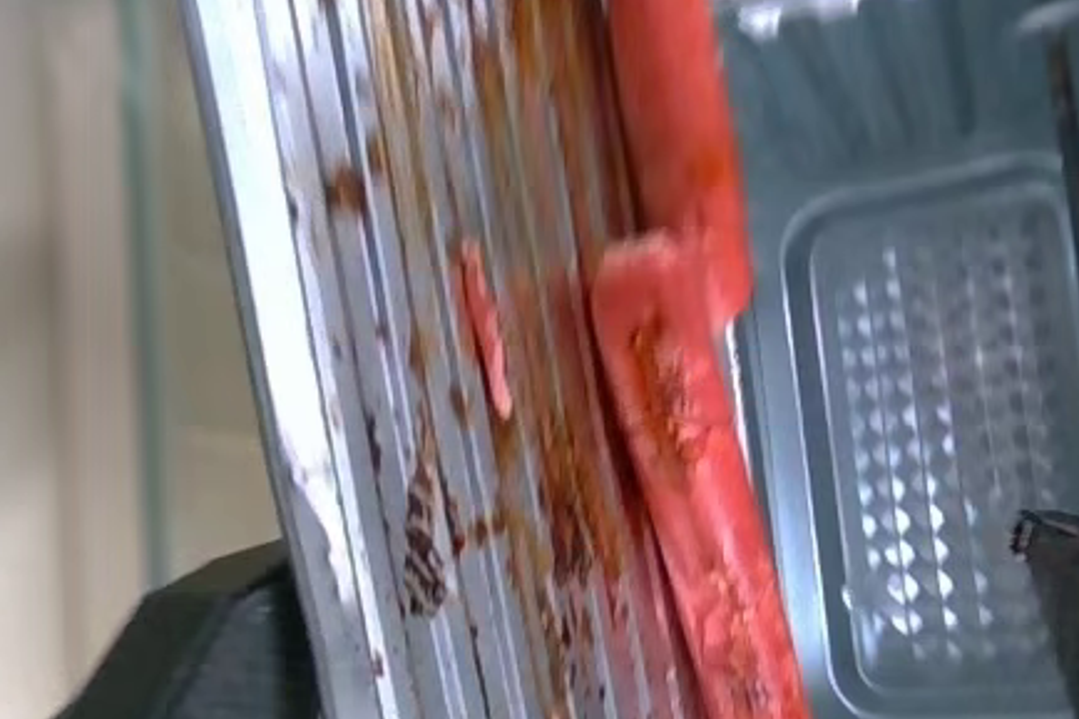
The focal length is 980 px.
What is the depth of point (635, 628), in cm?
16.6
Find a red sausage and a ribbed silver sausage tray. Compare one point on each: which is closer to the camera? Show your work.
Red sausage: pixel (652, 329), depth ≈ 15.9 cm
Ribbed silver sausage tray: pixel (399, 48), depth ≈ 11.4 cm
Compare the depths: 11.4 < 15.9
Answer: ribbed silver sausage tray
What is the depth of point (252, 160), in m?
0.081
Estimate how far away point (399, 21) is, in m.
0.115
